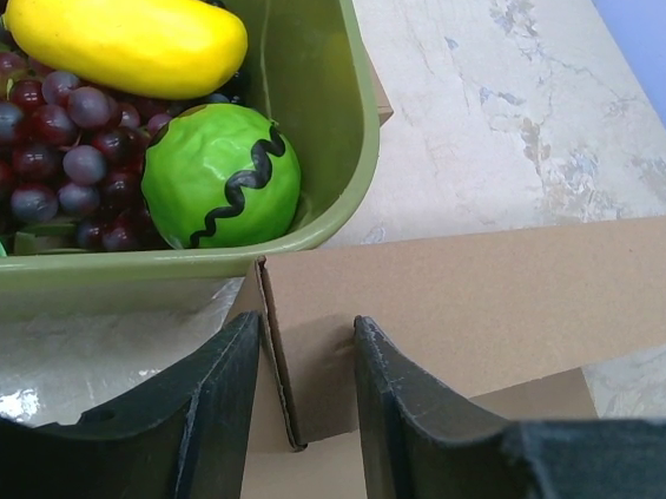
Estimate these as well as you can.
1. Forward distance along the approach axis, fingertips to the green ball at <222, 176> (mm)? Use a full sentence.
For the fingertips to be even with the green ball at <222, 176>, the arm must advance 85 mm.
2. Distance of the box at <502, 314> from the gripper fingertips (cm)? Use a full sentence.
Measured at the fingertips, my distance to the box at <502, 314> is 8 cm.
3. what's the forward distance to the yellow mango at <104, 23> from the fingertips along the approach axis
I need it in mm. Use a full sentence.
To be level with the yellow mango at <104, 23>, the gripper must still advance 159 mm.
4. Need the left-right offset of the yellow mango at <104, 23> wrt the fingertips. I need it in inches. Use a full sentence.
The off-center distance of the yellow mango at <104, 23> from the gripper centerline is 4 in left.
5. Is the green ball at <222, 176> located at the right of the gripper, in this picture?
No
